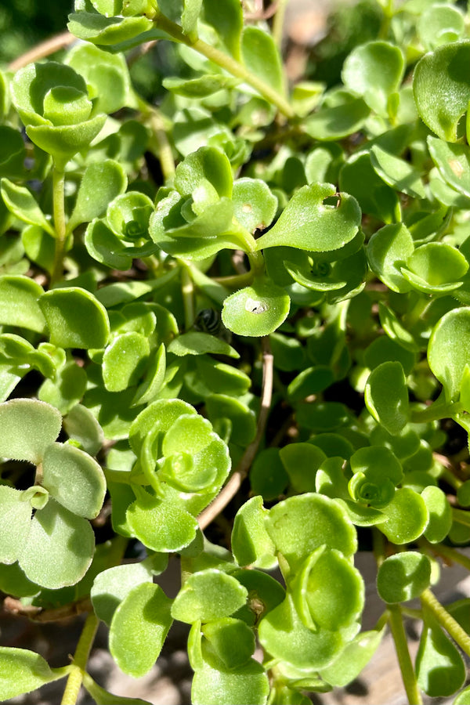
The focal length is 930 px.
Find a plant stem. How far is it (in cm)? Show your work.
Location: (249, 450)
Edge pixels: (202, 529), (268, 338)
Size in pixels = sqrt((268 - 202)^2 + (529 - 338)^2) = 202 px
Physical size ≈ 4.3 cm
Depth = focal length * physical size / size in pixels = 930 * 4.3 / 202 = 19.8 cm
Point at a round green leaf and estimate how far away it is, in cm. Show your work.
Location: (315, 221)
Edge pixels: (256, 240), (358, 207)
Size in pixels = sqrt((358 - 256)^2 + (240 - 207)^2) = 107 px
Physical size ≈ 2.0 cm
Depth = focal length * physical size / size in pixels = 930 * 2.0 / 107 = 17.4 cm
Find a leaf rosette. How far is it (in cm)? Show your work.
Location: (56, 109)
Edge pixels: (29, 64), (80, 149)
Size in pixels = sqrt((80 - 29)^2 + (149 - 64)^2) = 99 px
Physical size ≈ 1.9 cm
Depth = focal length * physical size / size in pixels = 930 * 1.9 / 99 = 17.8 cm
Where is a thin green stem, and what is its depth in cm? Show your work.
Location: (226, 64)
Edge pixels: (156, 17), (294, 113)
Size in pixels = sqrt((294 - 156)^2 + (113 - 17)^2) = 168 px
Physical size ≈ 3.6 cm
Depth = focal length * physical size / size in pixels = 930 * 3.6 / 168 = 19.9 cm
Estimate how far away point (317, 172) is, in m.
0.214
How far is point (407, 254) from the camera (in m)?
0.183
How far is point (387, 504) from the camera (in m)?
0.180
